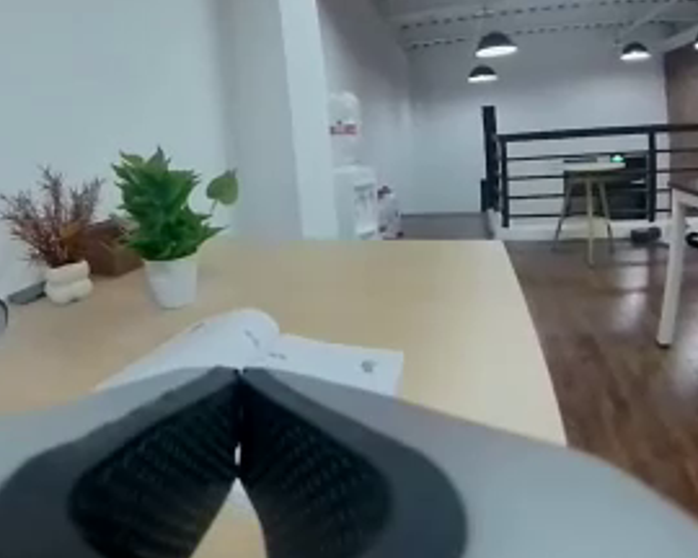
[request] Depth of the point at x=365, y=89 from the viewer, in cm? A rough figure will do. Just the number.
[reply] 373
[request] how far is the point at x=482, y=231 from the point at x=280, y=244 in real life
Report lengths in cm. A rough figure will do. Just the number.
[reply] 366
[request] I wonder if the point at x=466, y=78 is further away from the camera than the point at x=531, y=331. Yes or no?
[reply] yes
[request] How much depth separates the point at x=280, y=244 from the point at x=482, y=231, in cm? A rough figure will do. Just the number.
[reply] 324
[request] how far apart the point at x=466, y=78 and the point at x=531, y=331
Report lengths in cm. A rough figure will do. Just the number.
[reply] 561
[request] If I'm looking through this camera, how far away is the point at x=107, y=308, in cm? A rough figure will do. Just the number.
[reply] 66
